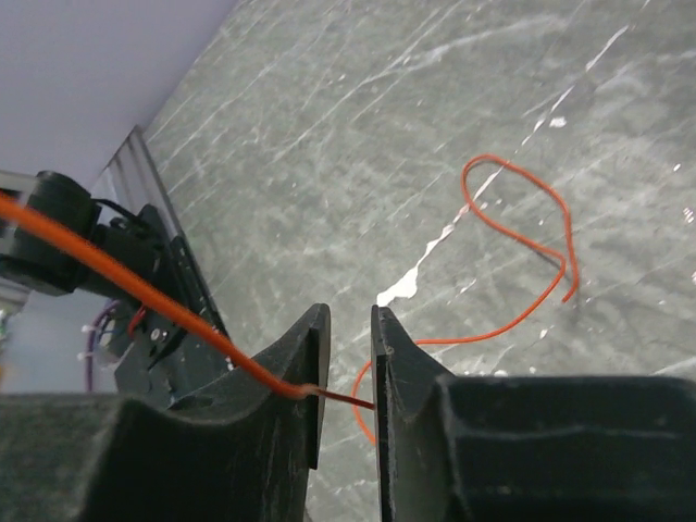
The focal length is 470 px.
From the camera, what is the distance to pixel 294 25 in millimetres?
492

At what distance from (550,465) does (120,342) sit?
1.639 feet

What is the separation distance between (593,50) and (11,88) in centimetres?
64.5

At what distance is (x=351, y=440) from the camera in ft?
0.874

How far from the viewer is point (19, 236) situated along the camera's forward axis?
0.356 meters

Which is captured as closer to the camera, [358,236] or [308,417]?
[308,417]

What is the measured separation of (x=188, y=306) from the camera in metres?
0.409

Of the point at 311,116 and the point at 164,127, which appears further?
the point at 164,127

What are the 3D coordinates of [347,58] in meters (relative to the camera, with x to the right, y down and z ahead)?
(0.000, -0.176, 0.407)

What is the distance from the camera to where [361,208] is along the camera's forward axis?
0.329 meters

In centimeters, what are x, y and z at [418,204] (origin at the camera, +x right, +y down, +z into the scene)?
(4.5, -3.5, 29.7)

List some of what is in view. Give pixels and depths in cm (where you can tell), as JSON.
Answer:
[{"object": "cable", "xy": [96, 256]}, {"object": "bench", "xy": [334, 131], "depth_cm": 38.2}]

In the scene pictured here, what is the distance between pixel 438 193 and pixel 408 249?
0.040 metres

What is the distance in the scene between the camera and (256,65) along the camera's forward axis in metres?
0.512

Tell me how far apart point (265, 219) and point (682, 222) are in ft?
0.961

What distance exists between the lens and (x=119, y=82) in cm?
62.9

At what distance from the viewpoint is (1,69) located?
569 millimetres

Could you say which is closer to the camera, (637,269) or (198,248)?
(637,269)
